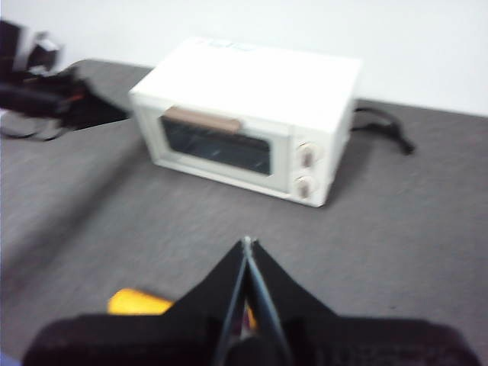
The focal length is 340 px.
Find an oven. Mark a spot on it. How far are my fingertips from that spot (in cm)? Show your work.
Where the fingertips would meet: at (249, 248), depth ≈ 13.4 cm
Oven: at (252, 123), depth ≈ 54.7 cm
Forward = object depth - fingertip depth = 54.7 - 13.4 = 41.3 cm
Right of the fingertips ≈ 0.3 cm
Down from the fingertips ≈ -12.0 cm
Total distance = √(forward² + right² + down²) = √(41.3² + 0.3² + (-12.0)²) = 43.0 cm
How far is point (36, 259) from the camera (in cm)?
61.6
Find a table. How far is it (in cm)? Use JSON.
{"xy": [396, 229], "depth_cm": 61.8}
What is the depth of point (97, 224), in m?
0.66
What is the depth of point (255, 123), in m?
0.55
